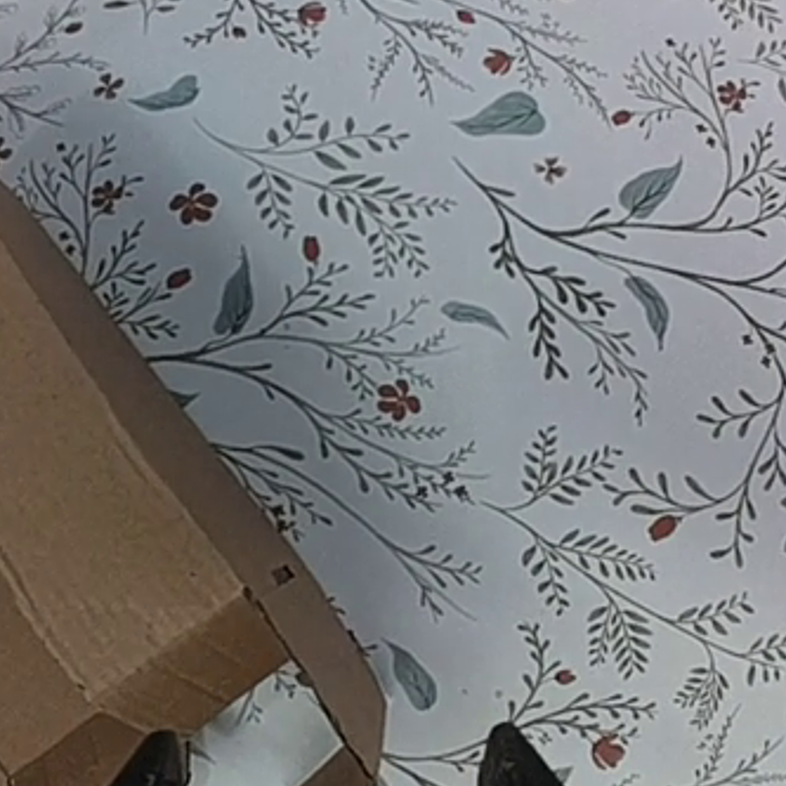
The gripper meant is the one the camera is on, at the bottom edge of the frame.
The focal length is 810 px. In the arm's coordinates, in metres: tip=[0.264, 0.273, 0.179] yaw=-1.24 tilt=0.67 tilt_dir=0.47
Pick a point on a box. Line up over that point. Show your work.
Box: at (24, 577)
Going straight down, the gripper lands at: (381, 620)
Error right in the picture ≈ -0.080 m
Error up in the picture ≈ 0.019 m
Picture right, in the arm's axes = (cos(yaw), sin(yaw)) = (cos(-1.24), sin(-1.24)) = (0.325, -0.946)
Picture up, in the arm's axes = (-sin(yaw), cos(yaw)) = (0.946, 0.325)
Move = error right × picture right + error up × picture up = -0.080 × (0.325, -0.946) + 0.019 × (0.946, 0.325) = (-0.008, 0.082) m
Target = tip + move = (0.264, 0.273) + (-0.008, 0.082) = (0.256, 0.355) m
Length of the move = √((-0.008)² + 0.082²) = 0.082 m
Already lined up (within 0.02 m)? 0.082 ≥ 0.02, so no
